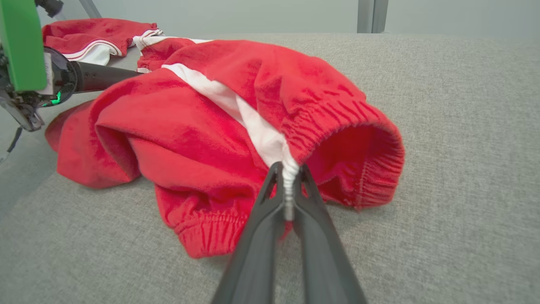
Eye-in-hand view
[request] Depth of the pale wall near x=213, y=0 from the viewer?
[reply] 66.7 centimetres
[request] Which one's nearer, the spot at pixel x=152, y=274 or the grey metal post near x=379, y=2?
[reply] the spot at pixel x=152, y=274
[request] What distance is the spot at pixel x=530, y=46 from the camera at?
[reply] 20.6 centimetres
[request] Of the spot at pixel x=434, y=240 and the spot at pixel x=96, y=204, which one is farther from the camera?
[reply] the spot at pixel x=96, y=204
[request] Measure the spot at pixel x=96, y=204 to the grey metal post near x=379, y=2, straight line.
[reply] 64.1 centimetres
